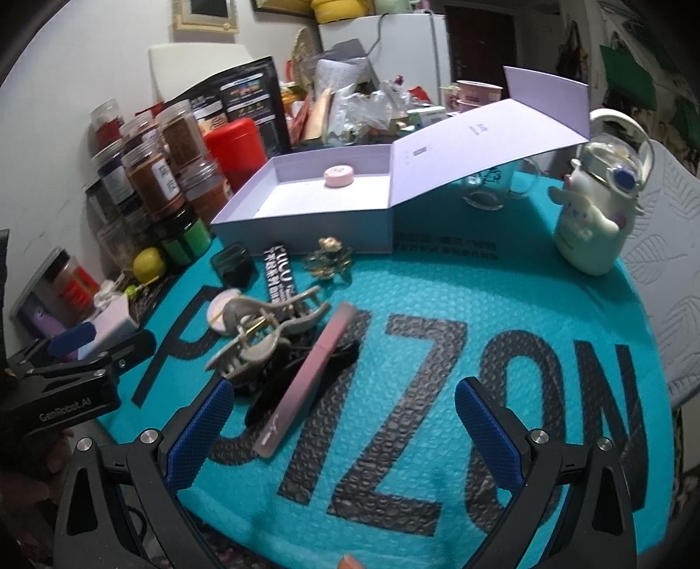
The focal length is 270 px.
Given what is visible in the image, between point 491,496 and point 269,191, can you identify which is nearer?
point 491,496

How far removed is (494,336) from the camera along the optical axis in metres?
0.206

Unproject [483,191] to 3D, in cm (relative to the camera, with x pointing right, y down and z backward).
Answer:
(20.5, -15.9, -33.8)

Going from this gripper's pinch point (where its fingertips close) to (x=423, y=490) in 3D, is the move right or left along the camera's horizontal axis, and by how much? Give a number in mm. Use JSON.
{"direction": "right", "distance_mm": 51}

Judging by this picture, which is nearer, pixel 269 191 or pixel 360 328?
pixel 360 328

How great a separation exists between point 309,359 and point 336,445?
66 millimetres

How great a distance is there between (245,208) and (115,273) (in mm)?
287

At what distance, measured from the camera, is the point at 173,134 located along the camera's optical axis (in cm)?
28.8

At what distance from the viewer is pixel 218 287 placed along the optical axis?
307 mm

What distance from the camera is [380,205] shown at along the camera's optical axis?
1.184 feet

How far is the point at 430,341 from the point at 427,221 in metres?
0.180

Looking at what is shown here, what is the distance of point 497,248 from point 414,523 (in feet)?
0.941

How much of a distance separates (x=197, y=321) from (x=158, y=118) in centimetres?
32.3

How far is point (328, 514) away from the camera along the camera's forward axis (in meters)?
0.137

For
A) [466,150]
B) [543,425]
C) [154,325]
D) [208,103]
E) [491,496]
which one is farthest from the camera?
[208,103]

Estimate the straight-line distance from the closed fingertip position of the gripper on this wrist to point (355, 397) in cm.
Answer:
7.6

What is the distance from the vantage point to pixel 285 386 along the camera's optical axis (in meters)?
0.203

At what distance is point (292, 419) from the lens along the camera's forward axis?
0.176 m

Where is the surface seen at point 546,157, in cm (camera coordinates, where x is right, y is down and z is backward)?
(47.0, -33.0, -43.2)

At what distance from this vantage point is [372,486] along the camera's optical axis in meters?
0.148

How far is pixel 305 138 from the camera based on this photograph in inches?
18.83

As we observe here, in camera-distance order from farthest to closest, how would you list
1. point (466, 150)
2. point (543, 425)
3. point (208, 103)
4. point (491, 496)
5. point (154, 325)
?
point (208, 103)
point (154, 325)
point (466, 150)
point (543, 425)
point (491, 496)

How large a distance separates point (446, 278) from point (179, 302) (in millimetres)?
323

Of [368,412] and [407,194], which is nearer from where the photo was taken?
[368,412]

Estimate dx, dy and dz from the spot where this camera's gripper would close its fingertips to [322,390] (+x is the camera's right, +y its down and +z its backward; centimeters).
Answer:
(-1.9, 3.6, -7.4)

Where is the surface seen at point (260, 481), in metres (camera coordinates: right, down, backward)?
(-0.062, 0.133, -0.157)

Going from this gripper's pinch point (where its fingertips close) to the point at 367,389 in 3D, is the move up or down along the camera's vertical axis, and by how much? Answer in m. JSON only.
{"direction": "down", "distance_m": 0.033}
